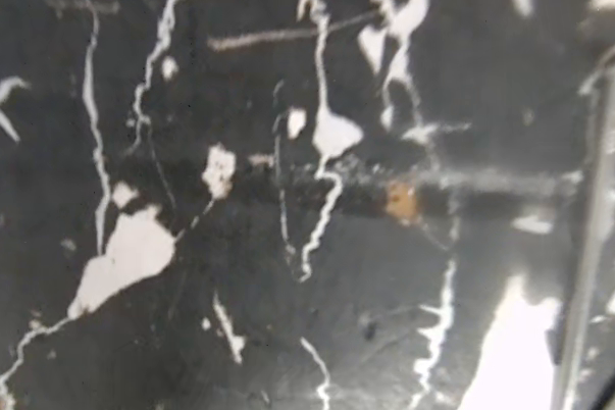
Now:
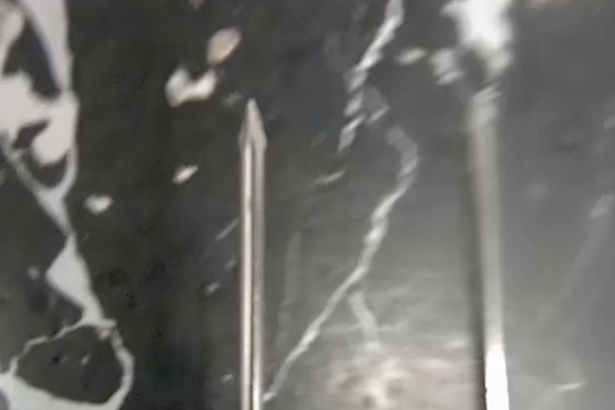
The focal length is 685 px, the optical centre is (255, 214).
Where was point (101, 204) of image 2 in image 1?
out of view
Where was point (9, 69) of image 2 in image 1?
out of view
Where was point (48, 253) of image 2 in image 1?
out of view
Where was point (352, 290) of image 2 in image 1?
out of view
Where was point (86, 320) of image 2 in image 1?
out of view
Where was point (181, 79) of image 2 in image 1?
out of view
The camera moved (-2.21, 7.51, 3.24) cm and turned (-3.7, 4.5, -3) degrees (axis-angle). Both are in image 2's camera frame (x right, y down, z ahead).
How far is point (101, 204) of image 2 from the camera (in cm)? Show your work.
Same point in image 1: out of view, so can't triangulate
Estimated depth: about 10.3 cm
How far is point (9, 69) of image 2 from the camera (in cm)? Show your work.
Same point in image 1: out of view, so can't triangulate
Estimated depth: about 9.7 cm
